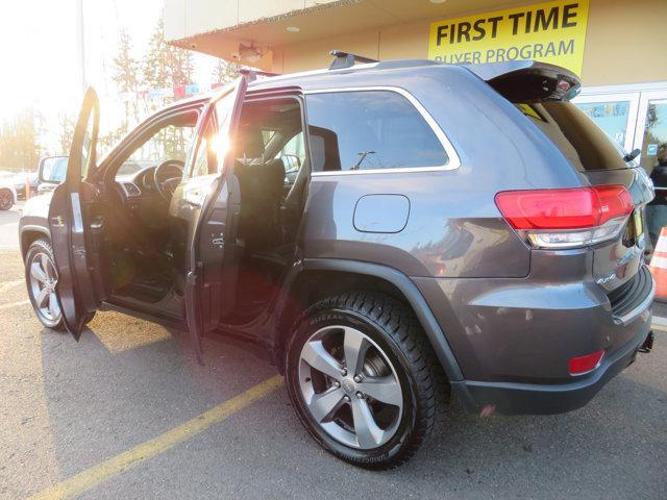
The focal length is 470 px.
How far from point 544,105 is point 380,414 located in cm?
178

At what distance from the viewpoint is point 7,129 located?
53.3m

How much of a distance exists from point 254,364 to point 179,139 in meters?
3.37

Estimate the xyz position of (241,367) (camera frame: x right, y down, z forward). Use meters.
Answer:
(-0.66, 0.83, 3.31)

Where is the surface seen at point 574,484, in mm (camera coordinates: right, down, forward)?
(1111, 1083, 2143)

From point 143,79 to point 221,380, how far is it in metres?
27.4

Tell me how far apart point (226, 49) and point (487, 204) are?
10216 mm

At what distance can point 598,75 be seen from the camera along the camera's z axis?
22.4 ft

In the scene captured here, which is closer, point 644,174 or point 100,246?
point 644,174

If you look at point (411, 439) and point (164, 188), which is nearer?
point (411, 439)

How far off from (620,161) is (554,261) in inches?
38.2

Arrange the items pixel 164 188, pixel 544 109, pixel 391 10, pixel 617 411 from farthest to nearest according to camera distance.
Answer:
pixel 391 10
pixel 164 188
pixel 617 411
pixel 544 109

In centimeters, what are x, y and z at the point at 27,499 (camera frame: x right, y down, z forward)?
(-133, 109, 202)

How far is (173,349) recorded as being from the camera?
3.55 meters

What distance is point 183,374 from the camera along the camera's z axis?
317cm

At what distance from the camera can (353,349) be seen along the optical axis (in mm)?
2199

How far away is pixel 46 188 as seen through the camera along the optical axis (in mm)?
3877

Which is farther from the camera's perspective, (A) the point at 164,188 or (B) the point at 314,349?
(A) the point at 164,188

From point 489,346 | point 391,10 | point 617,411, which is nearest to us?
point 489,346

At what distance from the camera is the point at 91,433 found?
249 centimetres

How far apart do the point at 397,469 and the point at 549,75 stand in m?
1.97

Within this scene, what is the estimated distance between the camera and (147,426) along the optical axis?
2572 millimetres

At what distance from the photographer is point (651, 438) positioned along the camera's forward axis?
8.18ft
